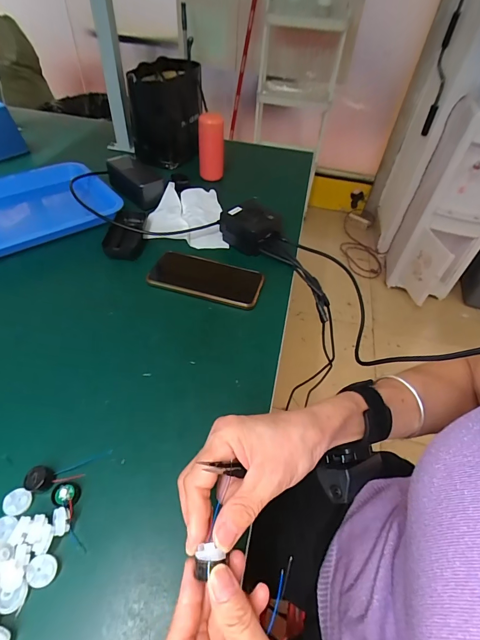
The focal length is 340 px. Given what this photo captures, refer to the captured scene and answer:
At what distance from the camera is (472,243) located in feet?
4.941

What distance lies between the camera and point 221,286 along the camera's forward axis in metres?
0.612

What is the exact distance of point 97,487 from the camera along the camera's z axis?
1.025 ft

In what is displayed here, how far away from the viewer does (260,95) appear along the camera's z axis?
1.832 m

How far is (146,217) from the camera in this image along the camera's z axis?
59.4 centimetres

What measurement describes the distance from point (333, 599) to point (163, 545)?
199 millimetres

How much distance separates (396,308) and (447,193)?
573 millimetres

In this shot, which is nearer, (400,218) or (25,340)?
(25,340)

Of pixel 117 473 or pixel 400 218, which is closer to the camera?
pixel 117 473

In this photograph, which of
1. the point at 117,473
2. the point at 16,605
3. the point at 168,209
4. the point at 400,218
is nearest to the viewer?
the point at 16,605

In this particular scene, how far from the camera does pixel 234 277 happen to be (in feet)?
1.976

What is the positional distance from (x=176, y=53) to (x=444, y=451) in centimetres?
253.3

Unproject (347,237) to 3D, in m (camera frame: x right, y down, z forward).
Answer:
(0.722, -0.553, 2.263)

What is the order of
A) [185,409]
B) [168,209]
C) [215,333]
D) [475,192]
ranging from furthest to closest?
1. [475,192]
2. [168,209]
3. [215,333]
4. [185,409]

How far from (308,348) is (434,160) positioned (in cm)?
107.0

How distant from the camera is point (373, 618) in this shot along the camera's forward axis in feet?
0.928

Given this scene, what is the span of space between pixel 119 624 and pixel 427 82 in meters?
2.397

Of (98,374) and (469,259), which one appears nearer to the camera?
(98,374)

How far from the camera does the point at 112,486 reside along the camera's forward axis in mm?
314

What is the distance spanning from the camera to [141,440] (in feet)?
1.149

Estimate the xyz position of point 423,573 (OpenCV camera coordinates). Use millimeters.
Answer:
(115, 159, 212)

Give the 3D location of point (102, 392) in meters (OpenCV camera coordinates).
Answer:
(-0.155, 0.082, 0.380)

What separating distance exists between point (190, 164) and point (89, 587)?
0.782 metres
